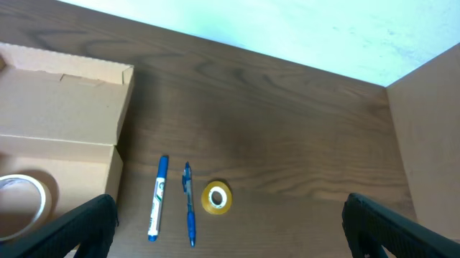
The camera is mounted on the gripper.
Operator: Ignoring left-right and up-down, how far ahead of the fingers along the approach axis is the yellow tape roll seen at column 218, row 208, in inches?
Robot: Roughly 9.6 in
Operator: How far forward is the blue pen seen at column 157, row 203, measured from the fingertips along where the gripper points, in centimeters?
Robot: Roughly 23.1 cm
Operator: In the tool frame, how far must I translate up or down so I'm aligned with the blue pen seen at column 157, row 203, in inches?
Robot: Down by 8.2 in
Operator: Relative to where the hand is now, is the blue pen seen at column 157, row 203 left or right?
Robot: Left
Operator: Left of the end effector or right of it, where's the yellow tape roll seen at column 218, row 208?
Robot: Left
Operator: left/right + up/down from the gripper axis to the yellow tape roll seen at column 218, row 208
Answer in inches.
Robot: Left by 0.8 in / down by 9.1 in
